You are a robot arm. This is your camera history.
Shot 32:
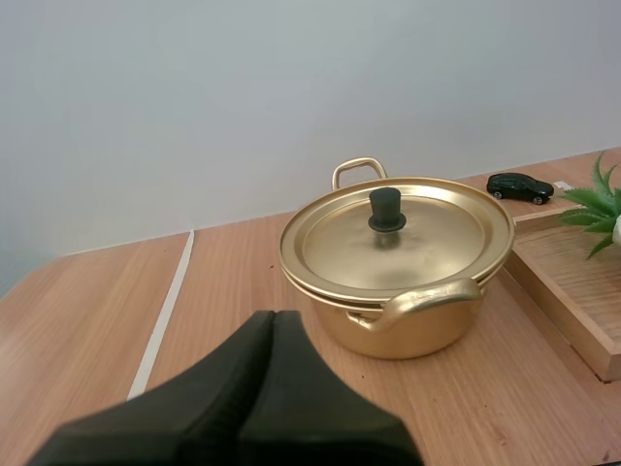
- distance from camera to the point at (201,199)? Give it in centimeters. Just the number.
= 48.3
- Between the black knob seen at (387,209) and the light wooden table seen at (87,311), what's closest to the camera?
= black knob
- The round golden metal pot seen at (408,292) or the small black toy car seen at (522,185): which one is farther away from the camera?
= small black toy car
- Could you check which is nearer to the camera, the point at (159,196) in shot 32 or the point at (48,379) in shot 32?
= point at (48,379) in shot 32
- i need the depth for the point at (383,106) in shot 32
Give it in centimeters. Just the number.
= 44.0
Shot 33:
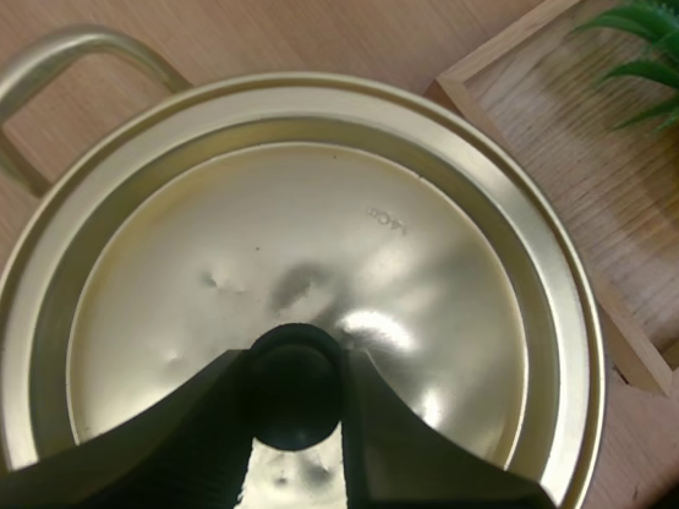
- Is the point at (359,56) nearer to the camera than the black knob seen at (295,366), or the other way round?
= black knob seen at (295,366)
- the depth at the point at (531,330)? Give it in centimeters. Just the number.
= 14.0
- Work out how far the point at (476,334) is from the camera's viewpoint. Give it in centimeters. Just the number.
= 13.9
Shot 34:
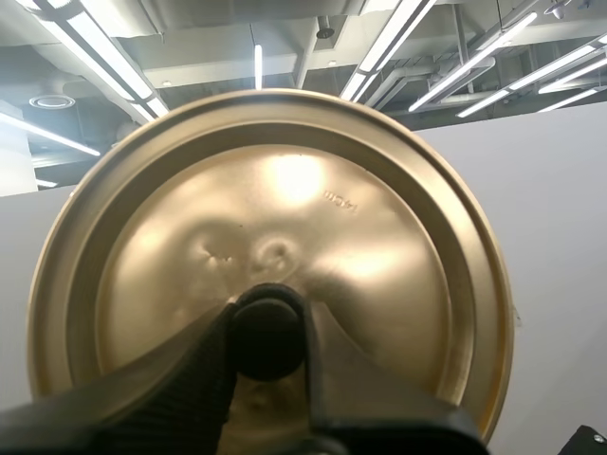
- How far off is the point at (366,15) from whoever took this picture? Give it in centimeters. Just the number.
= 278.5
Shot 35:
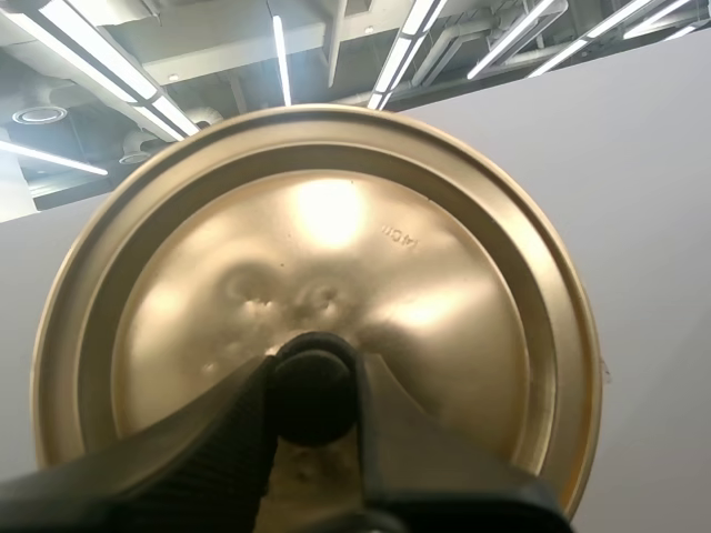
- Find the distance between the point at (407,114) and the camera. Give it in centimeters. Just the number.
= 46.5
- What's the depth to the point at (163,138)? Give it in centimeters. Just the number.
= 328.9
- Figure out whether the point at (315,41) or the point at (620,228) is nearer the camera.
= point at (620,228)
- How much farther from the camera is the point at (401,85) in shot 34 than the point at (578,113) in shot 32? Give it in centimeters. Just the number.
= 344.5
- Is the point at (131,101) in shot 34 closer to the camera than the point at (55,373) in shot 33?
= no
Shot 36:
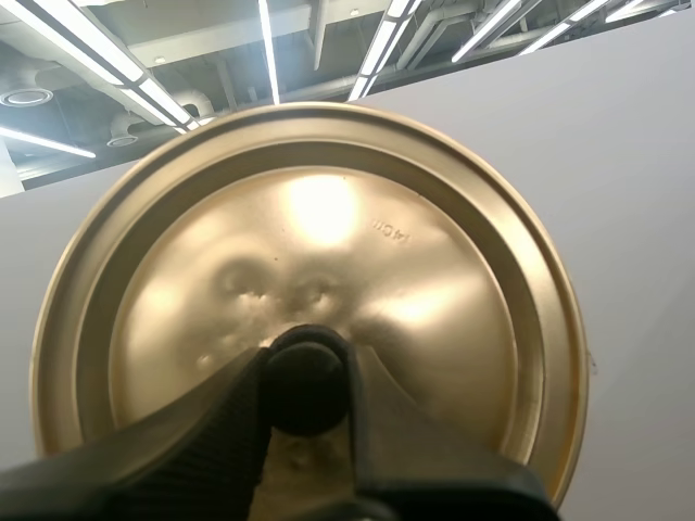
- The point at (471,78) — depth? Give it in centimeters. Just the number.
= 46.8
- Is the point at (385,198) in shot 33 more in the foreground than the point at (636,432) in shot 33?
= yes
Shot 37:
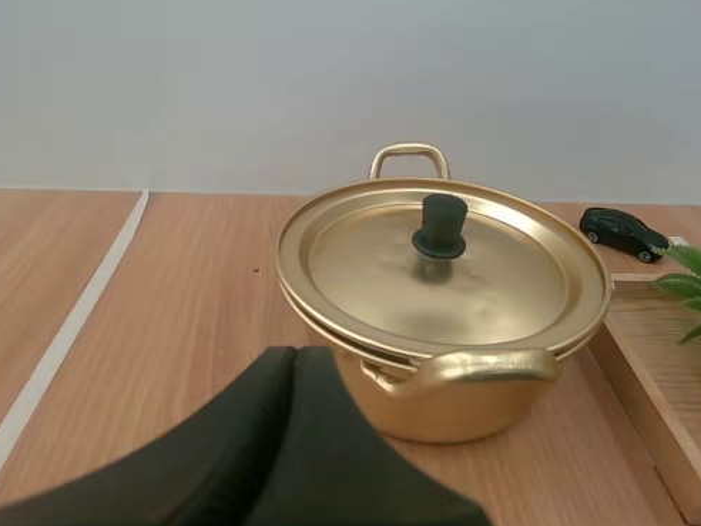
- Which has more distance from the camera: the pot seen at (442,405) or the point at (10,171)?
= point at (10,171)
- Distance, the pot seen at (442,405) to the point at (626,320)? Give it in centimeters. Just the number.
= 17.3
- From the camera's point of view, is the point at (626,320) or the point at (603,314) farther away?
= point at (626,320)
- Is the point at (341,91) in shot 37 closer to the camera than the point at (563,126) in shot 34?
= yes
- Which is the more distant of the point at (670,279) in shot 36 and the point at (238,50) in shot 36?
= point at (238,50) in shot 36
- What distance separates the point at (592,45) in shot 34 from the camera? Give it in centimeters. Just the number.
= 361.1
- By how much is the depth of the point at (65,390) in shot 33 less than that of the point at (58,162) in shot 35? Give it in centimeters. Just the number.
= 295.7
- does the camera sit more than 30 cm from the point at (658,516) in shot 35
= yes
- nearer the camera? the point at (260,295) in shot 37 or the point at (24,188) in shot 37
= point at (260,295) in shot 37
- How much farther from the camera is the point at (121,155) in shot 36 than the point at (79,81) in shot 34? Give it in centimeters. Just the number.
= 61.6
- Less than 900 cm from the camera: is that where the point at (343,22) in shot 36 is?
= yes
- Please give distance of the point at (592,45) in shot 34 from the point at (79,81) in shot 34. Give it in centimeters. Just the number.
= 467.6
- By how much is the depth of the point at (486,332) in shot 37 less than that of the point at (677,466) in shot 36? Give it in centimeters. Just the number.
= 32.3
